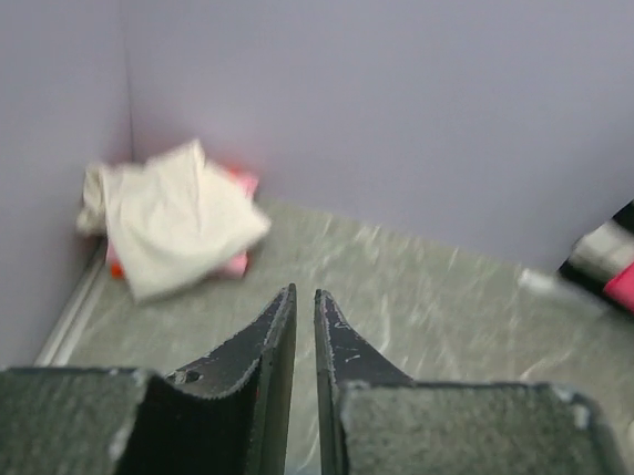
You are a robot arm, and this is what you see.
Looking through the camera, the surface at (496, 124) is about 27.8 inches away.
The distance between the lens and the surface at (69, 65) is 21.1 inches.
Depth-wise, the surface at (198, 130) exceeds the surface at (176, 307) by 4.1 inches.
Weighing the surface at (71, 228) against the surface at (16, 254) for camera distance, the nearer is the surface at (16, 254).
The distance from the surface at (201, 289) to the surface at (16, 254) is 10.6 inches.
